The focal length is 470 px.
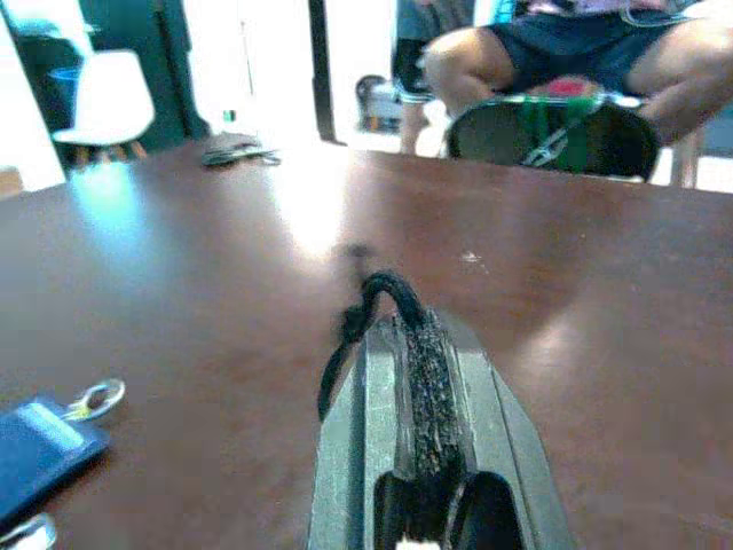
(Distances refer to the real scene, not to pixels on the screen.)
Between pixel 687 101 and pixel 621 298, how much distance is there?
81.0 cm

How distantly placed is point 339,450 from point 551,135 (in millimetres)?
909

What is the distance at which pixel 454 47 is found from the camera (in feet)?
3.391

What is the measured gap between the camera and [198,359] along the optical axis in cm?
26.5

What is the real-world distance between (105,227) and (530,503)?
0.464m

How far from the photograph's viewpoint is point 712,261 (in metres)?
0.367

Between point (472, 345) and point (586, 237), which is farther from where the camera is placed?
point (586, 237)

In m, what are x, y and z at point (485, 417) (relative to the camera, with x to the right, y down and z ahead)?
(0.019, 0.024, 0.075)

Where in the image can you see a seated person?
[549, 45]

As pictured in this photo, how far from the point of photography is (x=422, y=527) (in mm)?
74

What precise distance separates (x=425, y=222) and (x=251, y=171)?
0.273 meters

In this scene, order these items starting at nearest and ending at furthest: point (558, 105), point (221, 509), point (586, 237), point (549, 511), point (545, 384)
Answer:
point (549, 511)
point (221, 509)
point (545, 384)
point (586, 237)
point (558, 105)

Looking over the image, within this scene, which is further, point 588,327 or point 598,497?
point 588,327

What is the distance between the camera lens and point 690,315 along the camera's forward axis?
304mm

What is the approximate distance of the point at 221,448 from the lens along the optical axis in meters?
0.210

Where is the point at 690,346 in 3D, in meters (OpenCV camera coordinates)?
(0.193, 0.046, 0.275)

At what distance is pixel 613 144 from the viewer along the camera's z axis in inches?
32.64

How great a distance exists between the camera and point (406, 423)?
76 millimetres
